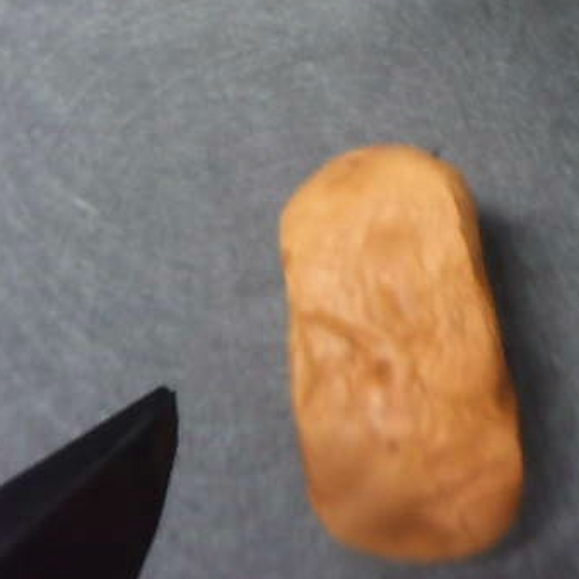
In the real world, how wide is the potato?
Close to 0.047 metres.
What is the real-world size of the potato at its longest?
That's around 0.095 metres.
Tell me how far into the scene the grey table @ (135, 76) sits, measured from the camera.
About 0.232 metres from the camera.
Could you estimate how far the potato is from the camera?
The potato sits about 0.166 metres away.
